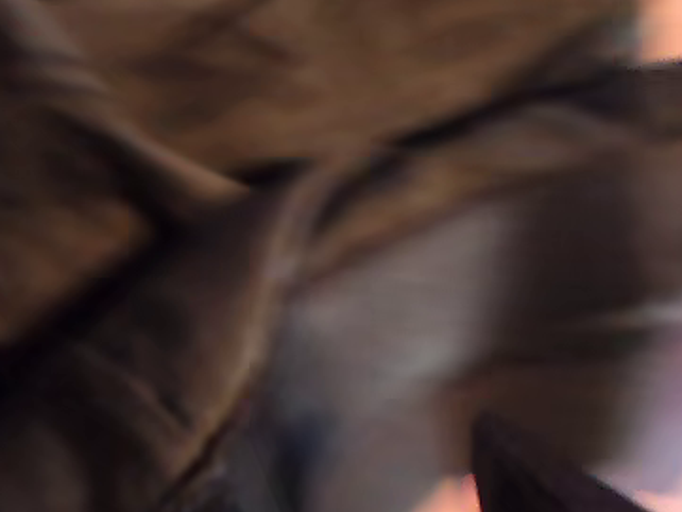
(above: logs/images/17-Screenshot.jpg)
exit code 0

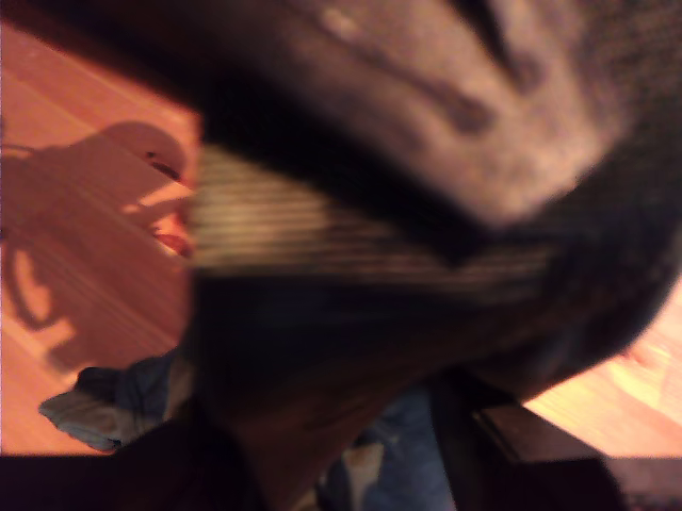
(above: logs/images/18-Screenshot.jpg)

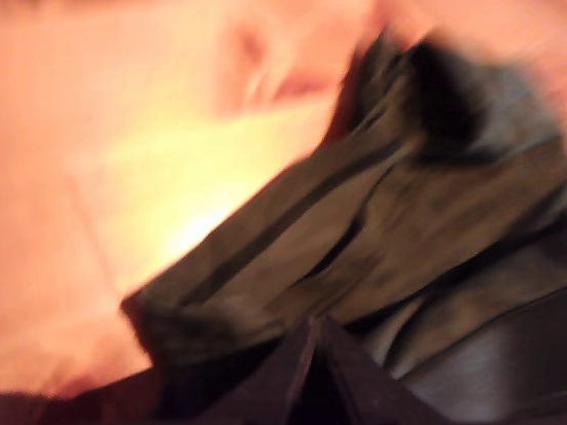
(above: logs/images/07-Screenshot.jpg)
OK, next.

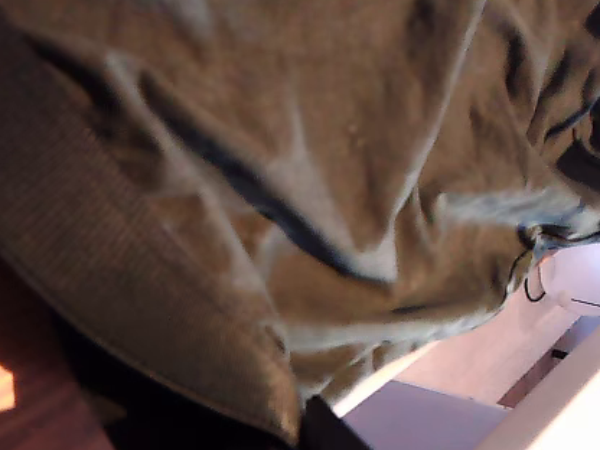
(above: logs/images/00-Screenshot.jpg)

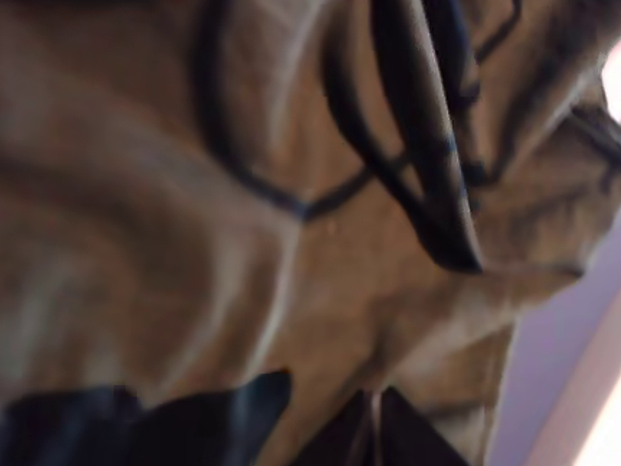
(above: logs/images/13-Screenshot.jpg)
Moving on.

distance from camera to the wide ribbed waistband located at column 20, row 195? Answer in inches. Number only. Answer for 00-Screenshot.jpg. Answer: 4.3
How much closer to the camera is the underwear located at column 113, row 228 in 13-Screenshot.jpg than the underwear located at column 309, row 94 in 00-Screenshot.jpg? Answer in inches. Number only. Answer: 1.5
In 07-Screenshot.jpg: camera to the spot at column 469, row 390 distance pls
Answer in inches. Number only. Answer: 6.8
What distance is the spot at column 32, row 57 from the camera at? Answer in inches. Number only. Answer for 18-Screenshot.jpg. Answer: 17.5
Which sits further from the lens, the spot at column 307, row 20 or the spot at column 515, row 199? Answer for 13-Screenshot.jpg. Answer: spot at column 515, row 199
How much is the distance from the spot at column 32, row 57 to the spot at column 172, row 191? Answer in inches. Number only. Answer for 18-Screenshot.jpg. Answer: 8.6
